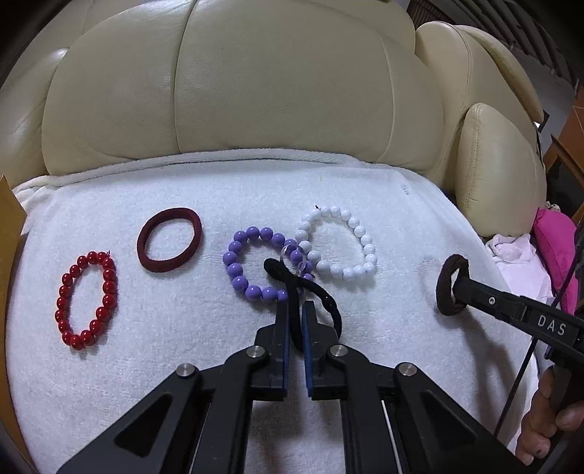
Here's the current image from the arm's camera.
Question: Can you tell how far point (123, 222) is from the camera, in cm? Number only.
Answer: 13.9

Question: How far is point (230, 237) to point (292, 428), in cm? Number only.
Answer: 12.6

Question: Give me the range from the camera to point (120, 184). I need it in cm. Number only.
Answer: 16.4

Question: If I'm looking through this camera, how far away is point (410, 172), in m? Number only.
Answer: 0.317

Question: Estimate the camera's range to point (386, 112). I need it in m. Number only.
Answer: 0.246

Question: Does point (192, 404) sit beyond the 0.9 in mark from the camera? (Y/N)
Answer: Y.

